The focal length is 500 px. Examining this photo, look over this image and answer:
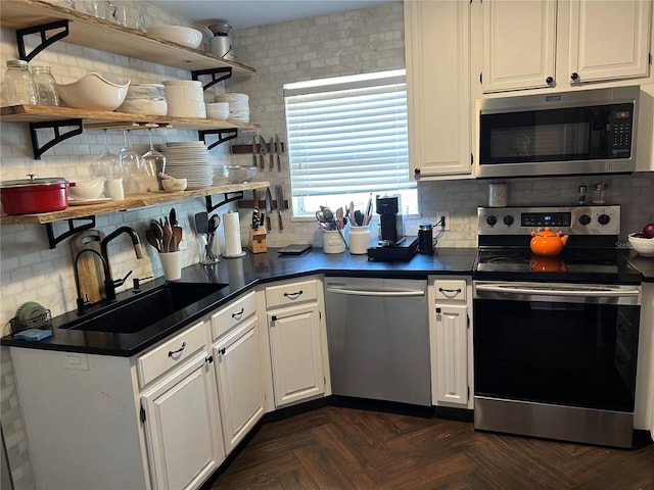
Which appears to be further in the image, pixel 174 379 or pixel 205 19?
pixel 205 19

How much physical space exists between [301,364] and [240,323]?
0.55 m

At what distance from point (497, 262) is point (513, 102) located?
872 millimetres

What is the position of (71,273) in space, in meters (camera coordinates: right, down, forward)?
(-1.20, 0.13, 2.36)

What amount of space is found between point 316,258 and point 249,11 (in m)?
1.61

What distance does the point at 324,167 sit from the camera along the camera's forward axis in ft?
11.8

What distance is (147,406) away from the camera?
196 cm

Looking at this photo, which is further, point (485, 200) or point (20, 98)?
point (485, 200)

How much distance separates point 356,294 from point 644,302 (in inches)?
57.0

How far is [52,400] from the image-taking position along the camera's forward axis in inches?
79.6

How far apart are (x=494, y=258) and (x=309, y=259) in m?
1.13

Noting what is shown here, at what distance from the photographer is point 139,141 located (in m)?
2.82

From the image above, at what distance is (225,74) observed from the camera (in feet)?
11.3

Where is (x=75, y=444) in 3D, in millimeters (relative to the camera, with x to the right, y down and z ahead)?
(-1019, 808, 2029)

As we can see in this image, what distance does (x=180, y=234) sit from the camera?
288cm

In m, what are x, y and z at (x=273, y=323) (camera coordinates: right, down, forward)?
(-0.31, 0.45, 2.88)

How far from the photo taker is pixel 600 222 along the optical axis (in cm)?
290

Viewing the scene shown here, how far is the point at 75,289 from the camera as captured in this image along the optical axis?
238cm

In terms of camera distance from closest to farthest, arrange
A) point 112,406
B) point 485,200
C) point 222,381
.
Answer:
point 112,406
point 222,381
point 485,200

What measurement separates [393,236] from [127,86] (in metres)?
1.71

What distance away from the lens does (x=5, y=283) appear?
2.06 meters

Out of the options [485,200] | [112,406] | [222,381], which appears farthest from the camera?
[485,200]
